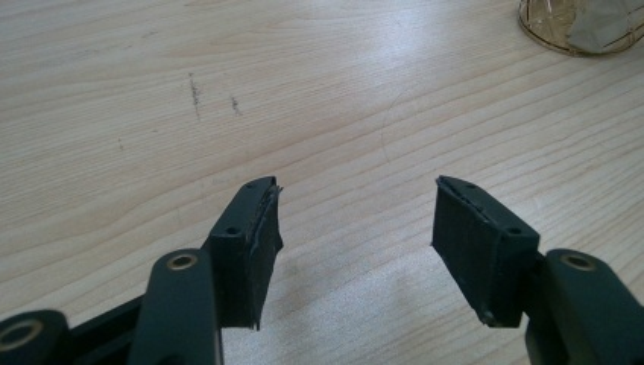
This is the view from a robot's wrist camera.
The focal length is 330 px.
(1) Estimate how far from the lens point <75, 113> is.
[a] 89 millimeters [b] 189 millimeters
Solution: b
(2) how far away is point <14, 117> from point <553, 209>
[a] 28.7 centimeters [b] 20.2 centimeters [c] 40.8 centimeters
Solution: a
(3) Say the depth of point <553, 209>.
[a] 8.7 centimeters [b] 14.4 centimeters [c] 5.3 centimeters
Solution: b
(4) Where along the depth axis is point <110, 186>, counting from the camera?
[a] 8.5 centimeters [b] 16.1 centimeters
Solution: b
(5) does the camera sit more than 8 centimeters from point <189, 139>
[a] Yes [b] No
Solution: a
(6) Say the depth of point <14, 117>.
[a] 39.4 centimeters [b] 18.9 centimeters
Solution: b
